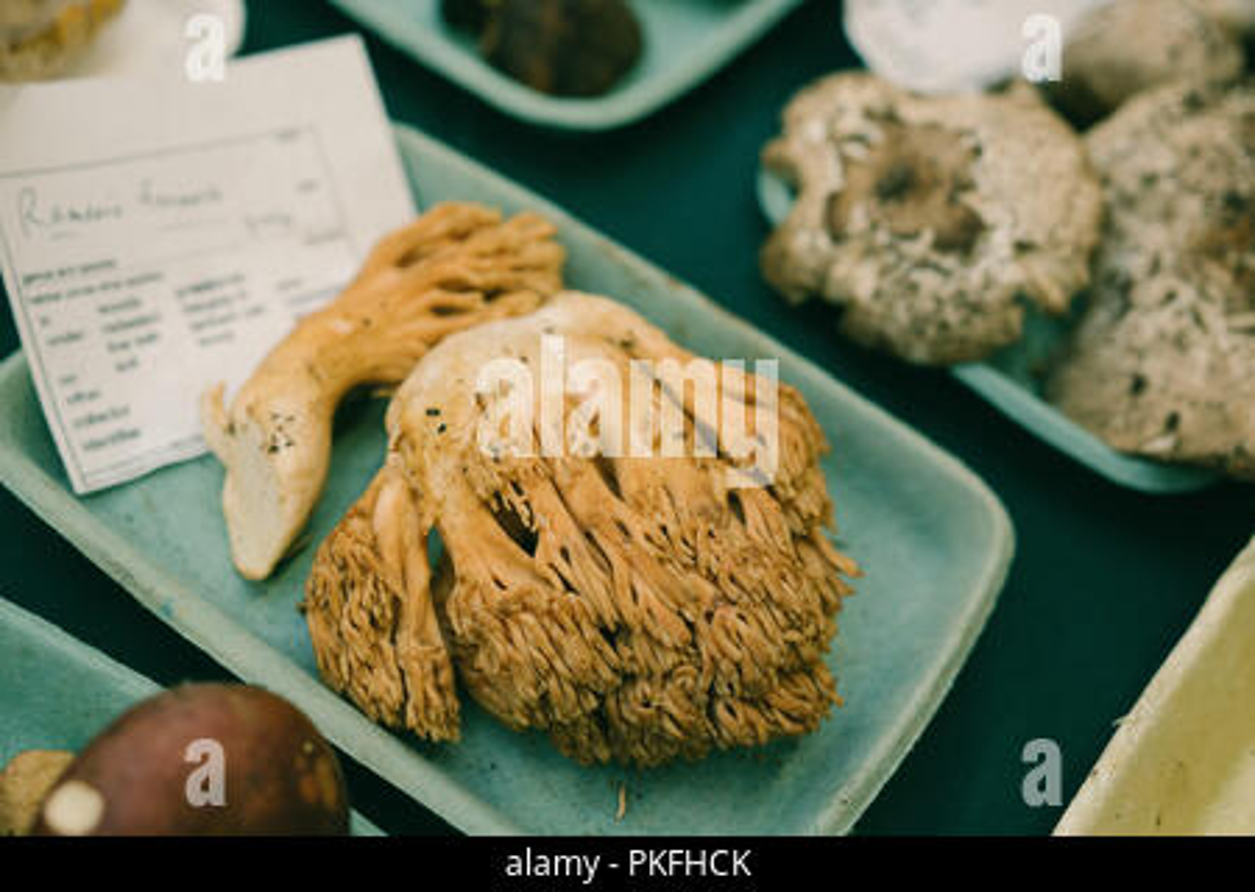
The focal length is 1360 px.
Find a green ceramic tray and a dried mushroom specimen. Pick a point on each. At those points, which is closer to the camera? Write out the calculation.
Green ceramic tray: pixel (1027, 400), depth ≈ 33.4 cm
Dried mushroom specimen: pixel (587, 561), depth ≈ 26.5 cm
Comparison: 26.5 < 33.4
Closer: dried mushroom specimen
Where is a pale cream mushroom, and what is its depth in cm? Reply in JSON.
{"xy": [358, 355], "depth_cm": 30.5}
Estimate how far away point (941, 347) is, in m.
0.338
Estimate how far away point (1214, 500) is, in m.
0.350
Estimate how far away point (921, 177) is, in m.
0.344
